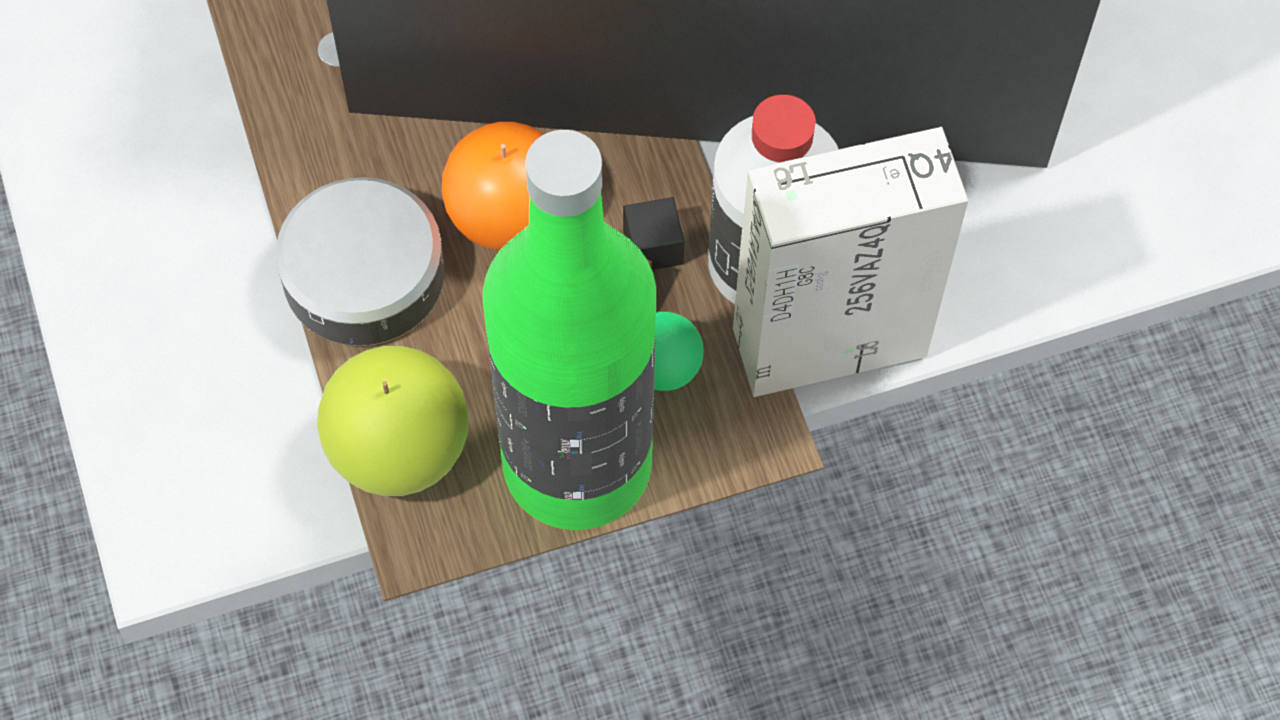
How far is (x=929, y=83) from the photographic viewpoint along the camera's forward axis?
4.004 feet

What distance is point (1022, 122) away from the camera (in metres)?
1.247

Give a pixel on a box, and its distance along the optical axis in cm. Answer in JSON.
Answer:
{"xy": [845, 259], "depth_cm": 110.9}

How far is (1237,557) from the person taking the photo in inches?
84.39

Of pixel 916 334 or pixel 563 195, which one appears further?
pixel 916 334

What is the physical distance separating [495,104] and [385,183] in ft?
0.263

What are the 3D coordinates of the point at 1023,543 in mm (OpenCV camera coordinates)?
(346, 165, 2148)

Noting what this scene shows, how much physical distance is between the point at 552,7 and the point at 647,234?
13.0 centimetres

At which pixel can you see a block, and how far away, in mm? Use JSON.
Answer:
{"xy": [655, 231], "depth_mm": 1237}

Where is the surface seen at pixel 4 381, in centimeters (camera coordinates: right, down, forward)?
(-59.0, 2.0, 221.1)

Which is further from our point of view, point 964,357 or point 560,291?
point 964,357

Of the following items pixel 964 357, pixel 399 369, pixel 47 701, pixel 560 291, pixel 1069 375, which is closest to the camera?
pixel 560 291

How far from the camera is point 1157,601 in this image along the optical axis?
6.973 feet

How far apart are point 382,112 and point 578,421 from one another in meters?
0.297

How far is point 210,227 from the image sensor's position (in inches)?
50.03

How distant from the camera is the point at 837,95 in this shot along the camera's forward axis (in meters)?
1.239

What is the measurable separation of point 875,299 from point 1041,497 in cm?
105.3

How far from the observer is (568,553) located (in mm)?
2141

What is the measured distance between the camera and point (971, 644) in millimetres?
2107
